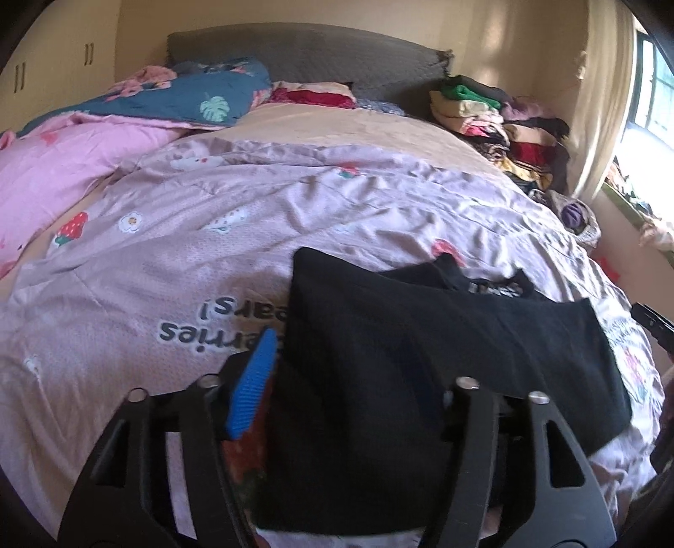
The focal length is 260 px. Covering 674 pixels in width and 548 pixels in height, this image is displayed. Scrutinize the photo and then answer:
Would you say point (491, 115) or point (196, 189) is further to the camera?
point (491, 115)

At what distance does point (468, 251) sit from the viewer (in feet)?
1.13

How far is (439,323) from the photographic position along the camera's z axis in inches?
8.10

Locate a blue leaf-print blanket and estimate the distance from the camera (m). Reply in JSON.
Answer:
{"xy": [202, 92], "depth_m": 0.600}

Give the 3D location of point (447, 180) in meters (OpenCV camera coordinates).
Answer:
(0.250, -0.198, 0.524)

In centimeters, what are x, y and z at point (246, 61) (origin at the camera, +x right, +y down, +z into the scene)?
(-56.2, -129.3, 116.8)

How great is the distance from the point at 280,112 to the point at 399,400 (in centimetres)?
115.7

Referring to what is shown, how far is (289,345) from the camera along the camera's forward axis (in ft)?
0.56

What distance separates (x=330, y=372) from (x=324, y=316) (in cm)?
4.2

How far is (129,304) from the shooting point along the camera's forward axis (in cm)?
18.1

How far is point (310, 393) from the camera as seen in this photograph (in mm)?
147

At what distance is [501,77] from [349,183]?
2.41 metres

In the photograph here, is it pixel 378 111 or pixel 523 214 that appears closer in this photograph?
pixel 523 214

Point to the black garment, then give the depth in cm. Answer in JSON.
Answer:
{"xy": [421, 358], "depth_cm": 17.5}

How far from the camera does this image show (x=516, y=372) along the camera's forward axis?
17.7 cm

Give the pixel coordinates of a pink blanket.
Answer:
[63,160]

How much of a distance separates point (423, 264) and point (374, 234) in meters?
0.08

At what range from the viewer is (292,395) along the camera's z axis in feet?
0.48

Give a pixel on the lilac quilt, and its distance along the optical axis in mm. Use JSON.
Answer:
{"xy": [210, 252], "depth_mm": 248}

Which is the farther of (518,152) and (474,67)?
(474,67)

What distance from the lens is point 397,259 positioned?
0.29 metres
